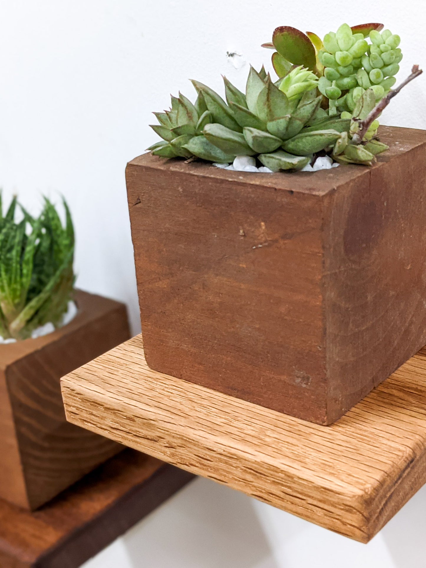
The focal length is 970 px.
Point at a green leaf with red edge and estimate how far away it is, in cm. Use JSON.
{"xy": [294, 46], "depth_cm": 46.8}
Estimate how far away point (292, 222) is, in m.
0.416
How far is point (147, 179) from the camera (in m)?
0.457
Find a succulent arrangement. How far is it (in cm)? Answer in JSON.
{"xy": [293, 103], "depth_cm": 44.9}
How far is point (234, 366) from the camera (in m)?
0.467
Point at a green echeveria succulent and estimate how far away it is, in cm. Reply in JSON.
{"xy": [260, 124], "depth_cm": 43.6}
